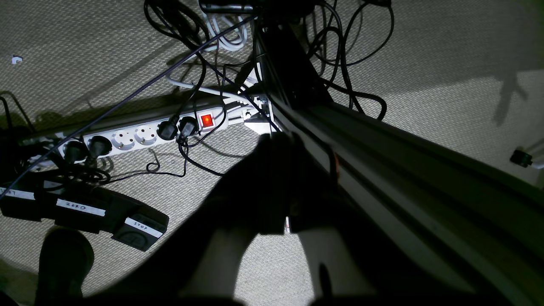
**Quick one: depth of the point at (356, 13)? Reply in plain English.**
The depth at the point at (356, 13) is 578 millimeters.

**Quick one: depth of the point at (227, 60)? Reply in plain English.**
The depth at the point at (227, 60) is 528 millimeters.

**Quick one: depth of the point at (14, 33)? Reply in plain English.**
The depth at the point at (14, 33) is 443 millimeters.

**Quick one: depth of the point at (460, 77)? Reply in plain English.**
The depth at the point at (460, 77) is 721 millimeters.

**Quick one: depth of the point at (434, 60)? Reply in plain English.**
The depth at the point at (434, 60) is 678 millimeters.

